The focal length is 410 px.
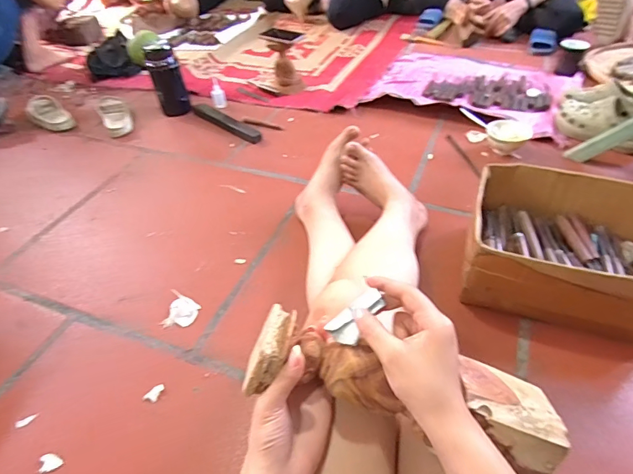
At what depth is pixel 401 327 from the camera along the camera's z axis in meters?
0.385

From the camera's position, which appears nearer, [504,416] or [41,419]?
[504,416]

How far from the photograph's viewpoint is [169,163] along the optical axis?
117.0 centimetres

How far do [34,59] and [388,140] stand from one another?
1.683 m

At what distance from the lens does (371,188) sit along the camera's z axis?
84.9 centimetres

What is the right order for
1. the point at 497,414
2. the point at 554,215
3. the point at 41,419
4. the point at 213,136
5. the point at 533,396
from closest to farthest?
the point at 497,414, the point at 533,396, the point at 41,419, the point at 554,215, the point at 213,136

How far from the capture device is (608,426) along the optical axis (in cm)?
58.8

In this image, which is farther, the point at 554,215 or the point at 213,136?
the point at 213,136

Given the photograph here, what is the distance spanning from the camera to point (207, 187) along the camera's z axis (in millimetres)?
1060

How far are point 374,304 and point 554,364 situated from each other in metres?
0.445

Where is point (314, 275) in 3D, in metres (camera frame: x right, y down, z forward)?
(-0.004, 0.071, 0.739)

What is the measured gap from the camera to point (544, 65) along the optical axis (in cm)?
155.3

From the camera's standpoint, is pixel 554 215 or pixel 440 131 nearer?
pixel 554 215

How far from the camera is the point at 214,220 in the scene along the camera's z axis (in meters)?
0.965

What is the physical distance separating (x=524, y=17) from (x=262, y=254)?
1.623m

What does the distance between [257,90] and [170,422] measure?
46.64 inches

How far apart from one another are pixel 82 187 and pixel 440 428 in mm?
1154

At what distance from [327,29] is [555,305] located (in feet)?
5.903

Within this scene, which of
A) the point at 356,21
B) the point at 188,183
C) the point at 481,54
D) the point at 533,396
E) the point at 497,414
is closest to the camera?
the point at 497,414

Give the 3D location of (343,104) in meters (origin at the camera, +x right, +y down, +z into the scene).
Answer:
(0.091, -0.431, 1.318)

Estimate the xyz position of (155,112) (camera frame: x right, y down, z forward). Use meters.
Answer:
(-0.559, -0.436, 1.438)

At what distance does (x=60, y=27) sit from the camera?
2075 millimetres

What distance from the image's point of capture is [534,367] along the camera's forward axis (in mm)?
643
